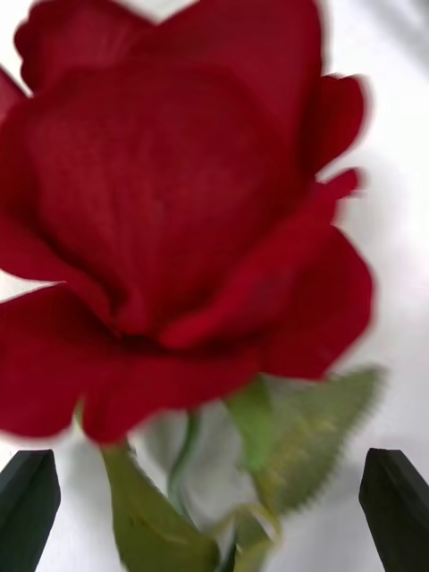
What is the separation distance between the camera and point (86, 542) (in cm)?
11.7
